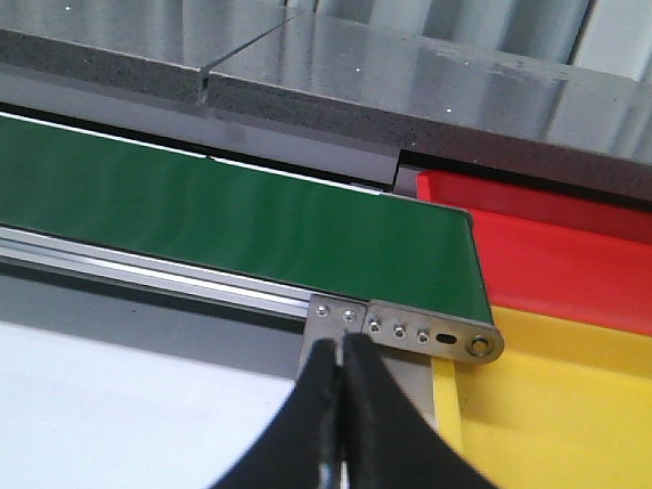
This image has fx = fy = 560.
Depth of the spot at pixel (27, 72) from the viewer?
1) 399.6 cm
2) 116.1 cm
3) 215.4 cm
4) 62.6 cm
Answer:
4)
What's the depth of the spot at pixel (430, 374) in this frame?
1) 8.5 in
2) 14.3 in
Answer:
2)
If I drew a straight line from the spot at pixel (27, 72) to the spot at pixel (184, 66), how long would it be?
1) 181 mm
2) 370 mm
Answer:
1)
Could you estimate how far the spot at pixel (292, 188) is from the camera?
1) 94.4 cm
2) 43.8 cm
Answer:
2)
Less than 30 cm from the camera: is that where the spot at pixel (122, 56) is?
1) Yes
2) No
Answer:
2)
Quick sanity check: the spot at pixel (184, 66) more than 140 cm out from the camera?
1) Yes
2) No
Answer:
2)
